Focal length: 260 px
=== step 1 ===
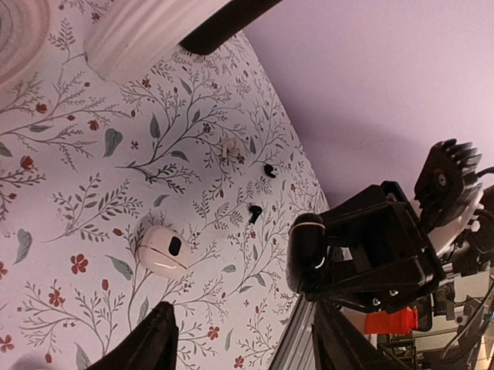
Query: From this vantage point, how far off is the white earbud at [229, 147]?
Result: Approx. 38.2 centimetres
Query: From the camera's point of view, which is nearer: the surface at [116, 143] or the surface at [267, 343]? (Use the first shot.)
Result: The surface at [116, 143]
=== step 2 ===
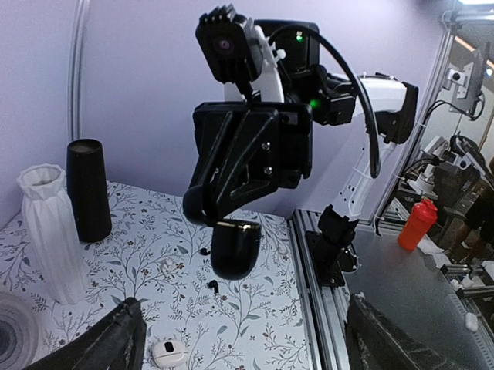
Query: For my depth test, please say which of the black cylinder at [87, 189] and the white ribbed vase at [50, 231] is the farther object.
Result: The black cylinder
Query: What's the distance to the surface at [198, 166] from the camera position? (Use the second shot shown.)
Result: Approx. 16.6 centimetres
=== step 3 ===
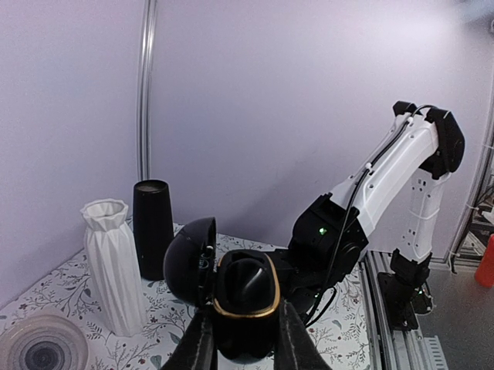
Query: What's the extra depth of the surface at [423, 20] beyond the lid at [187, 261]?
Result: Approx. 39.4 centimetres
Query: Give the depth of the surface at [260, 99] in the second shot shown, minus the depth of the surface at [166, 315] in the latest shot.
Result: -24.3 centimetres
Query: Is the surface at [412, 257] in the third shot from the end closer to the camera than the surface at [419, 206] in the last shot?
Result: Yes
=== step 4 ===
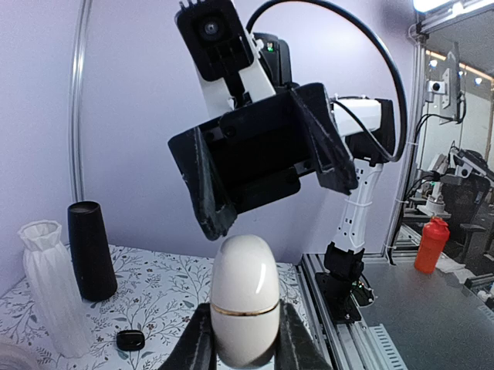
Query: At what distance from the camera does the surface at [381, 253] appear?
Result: Approx. 77.8 centimetres
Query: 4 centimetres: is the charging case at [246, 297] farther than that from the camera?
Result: Yes
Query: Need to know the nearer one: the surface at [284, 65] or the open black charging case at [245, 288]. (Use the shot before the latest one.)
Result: The open black charging case at [245, 288]
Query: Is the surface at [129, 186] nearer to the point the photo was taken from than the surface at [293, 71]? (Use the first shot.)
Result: Yes
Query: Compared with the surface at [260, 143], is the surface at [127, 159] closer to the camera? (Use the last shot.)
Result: No
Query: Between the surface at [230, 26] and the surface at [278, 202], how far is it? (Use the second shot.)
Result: Approx. 69.8 centimetres
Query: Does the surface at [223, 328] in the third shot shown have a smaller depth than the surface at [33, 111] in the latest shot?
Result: Yes
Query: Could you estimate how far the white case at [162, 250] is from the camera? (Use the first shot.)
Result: Approx. 22.4 centimetres
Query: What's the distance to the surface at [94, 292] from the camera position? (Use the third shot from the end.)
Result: Approx. 40.2 centimetres
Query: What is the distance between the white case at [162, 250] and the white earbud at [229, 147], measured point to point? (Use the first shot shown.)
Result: Approx. 20.1 centimetres
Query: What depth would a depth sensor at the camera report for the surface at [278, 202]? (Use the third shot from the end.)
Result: Approx. 81.1 centimetres
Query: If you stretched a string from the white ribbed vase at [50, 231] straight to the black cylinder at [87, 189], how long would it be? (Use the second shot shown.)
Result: Approx. 16.9 centimetres
